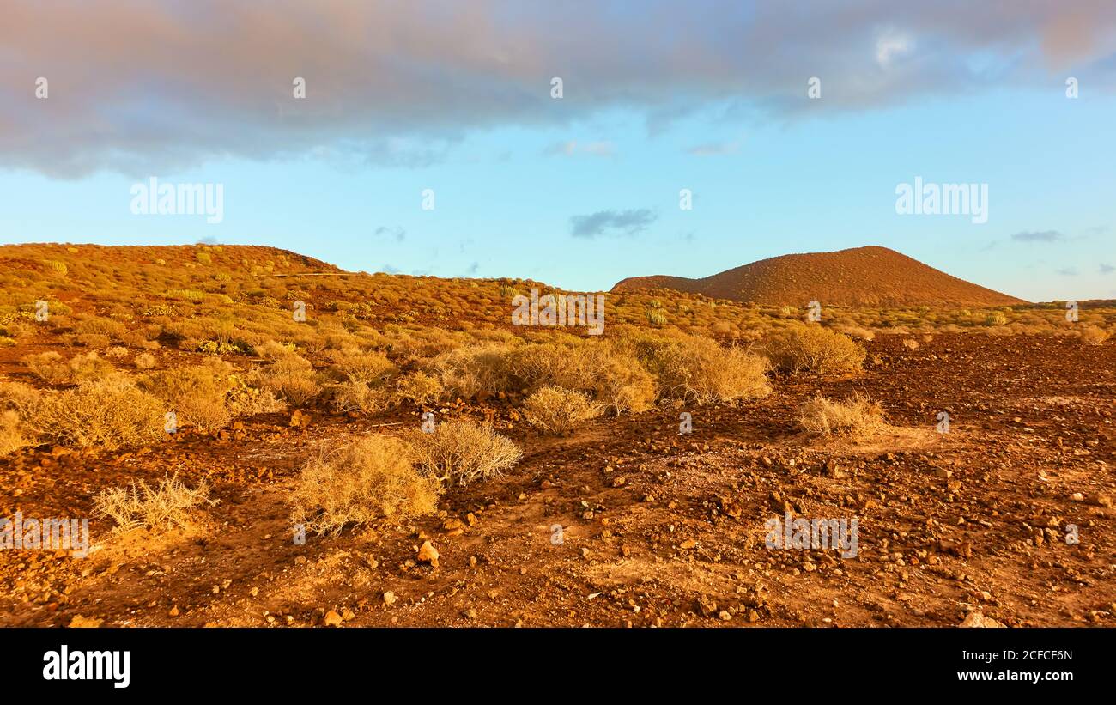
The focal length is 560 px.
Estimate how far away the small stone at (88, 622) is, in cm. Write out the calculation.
Opposite edges: (70, 621), (103, 621)
True size ≈ 20.7 cm
Apparent size = 103 - 70 = 33 px
Distance = focal length · true size / apparent size = 560 · 20.7 / 33 = 351.3 cm
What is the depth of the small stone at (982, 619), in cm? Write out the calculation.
Opposite edges: (959, 625), (1005, 626)
True size ≈ 26.3 cm
Apparent size = √((1005 - 959)² + (626 - 625)²) = 46 px
Distance = focal length · true size / apparent size = 560 · 26.3 / 46 = 320.2 cm
